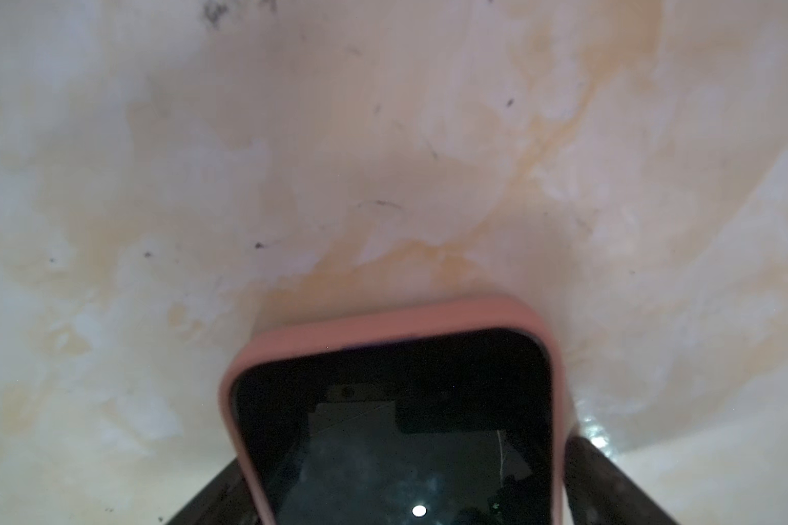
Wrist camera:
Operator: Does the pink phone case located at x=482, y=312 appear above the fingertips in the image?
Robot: Yes.
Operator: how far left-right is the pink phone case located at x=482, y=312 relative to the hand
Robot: My estimate is 1.5 centimetres right.
